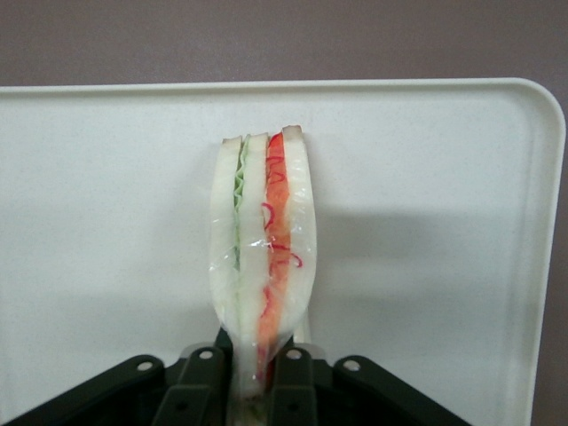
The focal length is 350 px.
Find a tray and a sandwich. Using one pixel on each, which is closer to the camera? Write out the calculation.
Tray: at (426, 195), depth ≈ 21.4 cm
Sandwich: at (264, 239), depth ≈ 14.3 cm
Depths: 14.3 < 21.4
Answer: sandwich
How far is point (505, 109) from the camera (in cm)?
20.5
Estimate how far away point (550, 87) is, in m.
0.203
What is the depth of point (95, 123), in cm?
21.1
